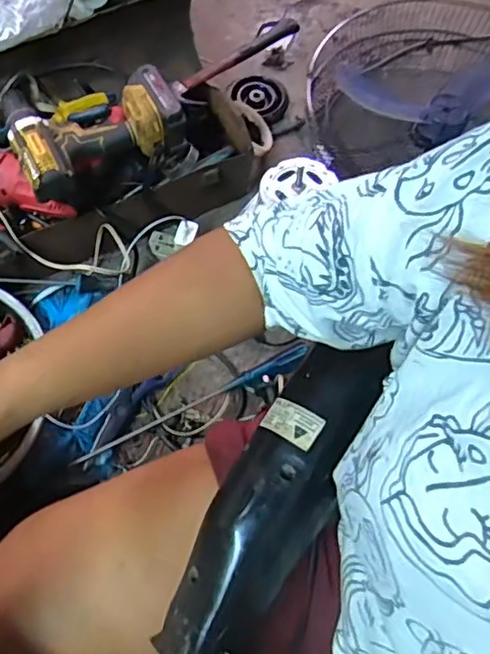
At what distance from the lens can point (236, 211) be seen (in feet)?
3.015

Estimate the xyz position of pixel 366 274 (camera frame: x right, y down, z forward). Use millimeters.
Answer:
(60, -30, 326)

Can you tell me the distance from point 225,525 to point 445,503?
0.576ft

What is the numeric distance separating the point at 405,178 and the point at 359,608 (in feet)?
0.934

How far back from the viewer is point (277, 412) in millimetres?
442

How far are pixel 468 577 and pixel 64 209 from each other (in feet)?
2.101

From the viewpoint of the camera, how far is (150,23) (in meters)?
0.796

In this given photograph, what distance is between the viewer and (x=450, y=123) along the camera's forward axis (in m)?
0.938

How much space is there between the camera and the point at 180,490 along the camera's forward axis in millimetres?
469

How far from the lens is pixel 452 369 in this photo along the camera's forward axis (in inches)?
12.12

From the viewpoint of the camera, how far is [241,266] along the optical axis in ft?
1.295

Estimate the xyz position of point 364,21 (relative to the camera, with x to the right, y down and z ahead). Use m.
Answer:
(0.211, -0.578, 1.096)

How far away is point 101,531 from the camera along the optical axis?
44.2 centimetres

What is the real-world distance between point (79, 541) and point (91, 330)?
19.4cm

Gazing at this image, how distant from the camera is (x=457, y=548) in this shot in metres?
0.270

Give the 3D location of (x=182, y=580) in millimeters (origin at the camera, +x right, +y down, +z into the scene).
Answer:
(-50, 176, 421)
